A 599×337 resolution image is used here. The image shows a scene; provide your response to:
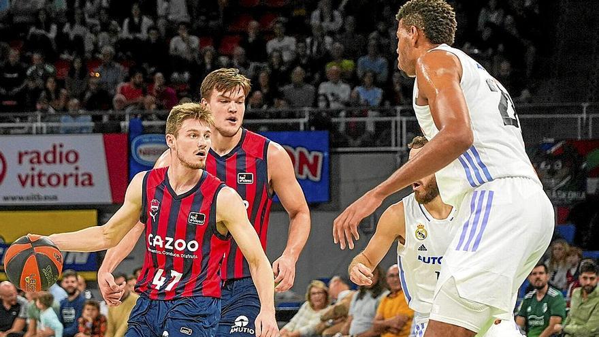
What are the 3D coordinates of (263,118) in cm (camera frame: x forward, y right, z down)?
(1323, -54, -76)

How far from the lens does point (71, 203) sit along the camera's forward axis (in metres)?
13.7

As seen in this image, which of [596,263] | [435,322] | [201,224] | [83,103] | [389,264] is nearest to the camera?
[435,322]

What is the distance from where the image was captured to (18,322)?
10781mm

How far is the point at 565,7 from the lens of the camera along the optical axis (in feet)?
52.9

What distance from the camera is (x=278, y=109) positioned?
12.9 meters

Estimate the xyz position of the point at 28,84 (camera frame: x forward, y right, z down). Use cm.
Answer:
(1576, -487, -152)

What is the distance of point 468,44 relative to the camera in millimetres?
15328

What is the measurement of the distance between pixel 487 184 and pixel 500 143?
0.62ft

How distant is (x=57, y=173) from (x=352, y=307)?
5.80 metres

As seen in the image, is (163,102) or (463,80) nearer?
(463,80)

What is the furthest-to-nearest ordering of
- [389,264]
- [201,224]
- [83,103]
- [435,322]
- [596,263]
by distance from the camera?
[83,103] → [389,264] → [596,263] → [201,224] → [435,322]

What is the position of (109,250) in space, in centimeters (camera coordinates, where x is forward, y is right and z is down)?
(533, -116, 50)

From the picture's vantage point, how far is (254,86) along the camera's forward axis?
595 inches

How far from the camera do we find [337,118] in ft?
42.5

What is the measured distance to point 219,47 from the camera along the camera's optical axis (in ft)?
55.7

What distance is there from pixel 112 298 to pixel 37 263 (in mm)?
494

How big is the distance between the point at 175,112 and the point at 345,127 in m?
8.16

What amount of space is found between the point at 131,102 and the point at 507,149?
1161cm

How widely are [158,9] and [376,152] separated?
21.4 ft

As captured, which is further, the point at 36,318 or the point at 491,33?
the point at 491,33

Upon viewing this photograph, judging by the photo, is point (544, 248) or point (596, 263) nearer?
point (544, 248)

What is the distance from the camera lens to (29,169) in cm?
1355
